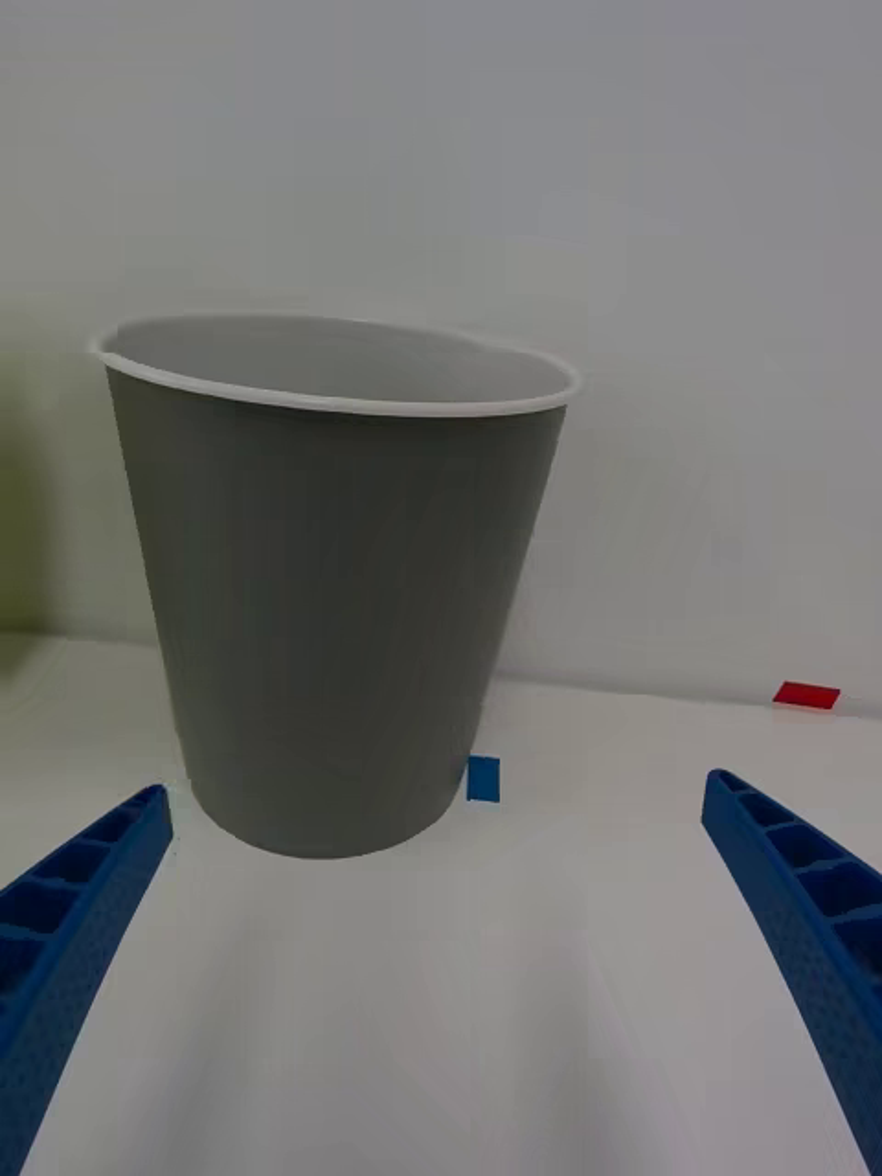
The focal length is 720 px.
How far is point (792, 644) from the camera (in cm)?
50.7
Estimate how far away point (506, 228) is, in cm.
38.3
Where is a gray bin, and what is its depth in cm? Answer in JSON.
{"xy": [331, 565], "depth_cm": 26.3}
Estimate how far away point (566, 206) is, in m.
0.378
